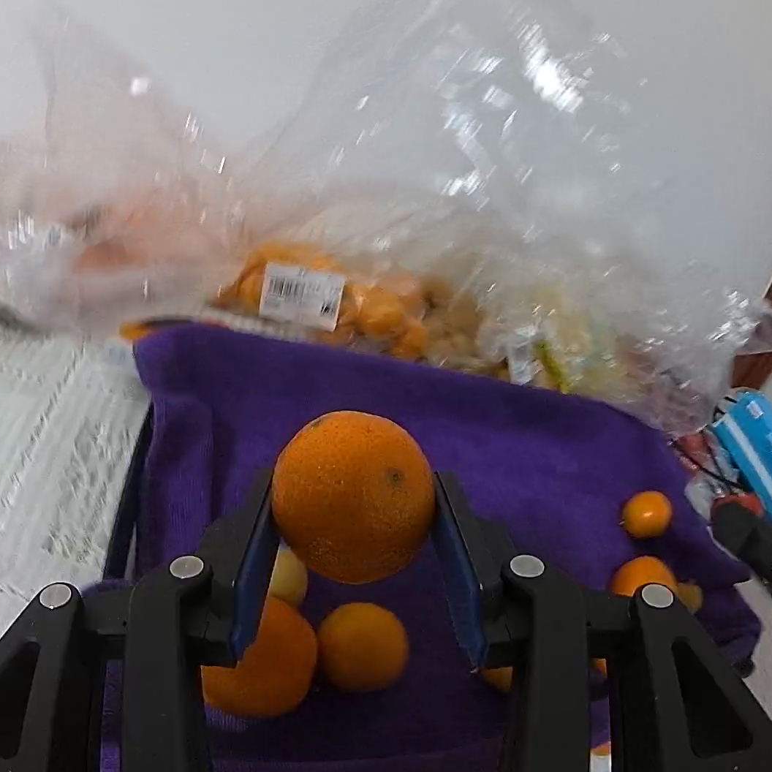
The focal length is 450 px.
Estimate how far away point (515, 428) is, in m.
0.280
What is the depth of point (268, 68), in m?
0.304
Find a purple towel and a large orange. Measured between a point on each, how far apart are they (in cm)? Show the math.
Purple towel: pixel (551, 465), depth ≈ 27.6 cm
Large orange: pixel (352, 478), depth ≈ 9.6 cm
Offset in the image plane ≈ 13.9 cm
Depth offset = 27.6 - 9.6 = 18.0 cm
Total distance = √(offset in the image plane² + depth offset²) = √(13.9² + 18.0²) = 22.7 cm
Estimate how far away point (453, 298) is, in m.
0.304
